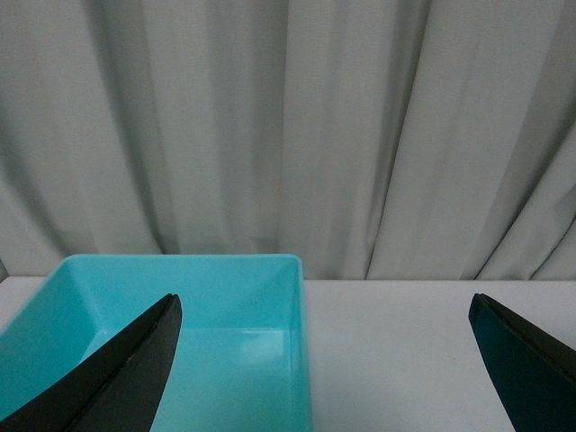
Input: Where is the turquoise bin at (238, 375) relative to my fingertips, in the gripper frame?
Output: 5.9 cm to the left, then 25.5 cm down, then 16.4 cm forward.
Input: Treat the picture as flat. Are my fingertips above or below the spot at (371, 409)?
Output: Above.
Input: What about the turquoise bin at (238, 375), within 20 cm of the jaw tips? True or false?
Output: False.
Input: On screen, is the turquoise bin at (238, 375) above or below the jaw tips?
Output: Below.
